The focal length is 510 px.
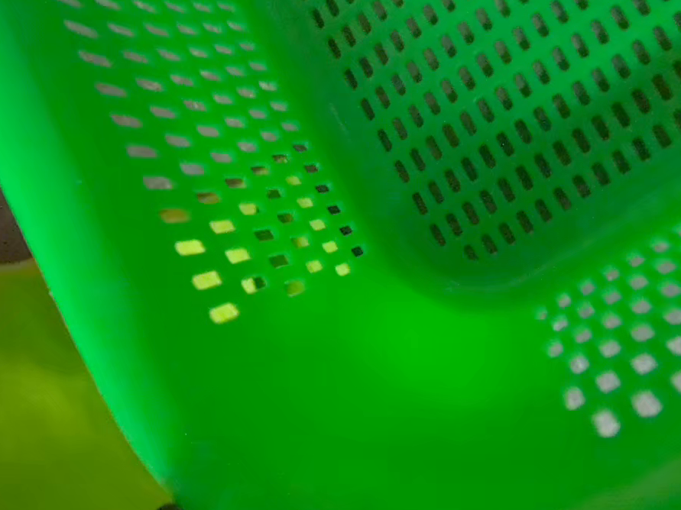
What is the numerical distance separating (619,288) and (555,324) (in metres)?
0.017

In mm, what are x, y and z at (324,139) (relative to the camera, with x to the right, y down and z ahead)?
(-4, -34, 164)

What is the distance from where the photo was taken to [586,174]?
0.461 ft

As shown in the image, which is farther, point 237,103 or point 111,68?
point 237,103

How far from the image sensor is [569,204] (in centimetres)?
14.4

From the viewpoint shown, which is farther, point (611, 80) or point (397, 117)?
point (397, 117)

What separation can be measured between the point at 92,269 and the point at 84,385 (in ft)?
0.258

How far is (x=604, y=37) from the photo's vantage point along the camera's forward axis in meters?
0.138

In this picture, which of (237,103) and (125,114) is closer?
(125,114)

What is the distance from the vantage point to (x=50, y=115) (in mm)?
105

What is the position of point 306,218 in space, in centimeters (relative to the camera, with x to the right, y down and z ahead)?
(-0.8, -1.0, 14.4)

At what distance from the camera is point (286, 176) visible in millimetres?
146

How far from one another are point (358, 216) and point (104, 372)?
0.273 ft

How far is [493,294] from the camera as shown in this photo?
0.149 meters

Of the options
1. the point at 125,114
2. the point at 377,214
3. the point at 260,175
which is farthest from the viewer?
the point at 377,214

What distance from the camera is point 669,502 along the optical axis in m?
0.067

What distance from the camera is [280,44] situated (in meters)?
0.170

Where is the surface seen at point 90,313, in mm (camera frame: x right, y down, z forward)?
(-43, 10, 98)

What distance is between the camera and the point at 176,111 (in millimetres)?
129

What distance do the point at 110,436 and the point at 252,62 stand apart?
11.3cm

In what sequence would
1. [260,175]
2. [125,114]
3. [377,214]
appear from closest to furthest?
[125,114] < [260,175] < [377,214]

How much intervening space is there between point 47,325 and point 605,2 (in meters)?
0.184
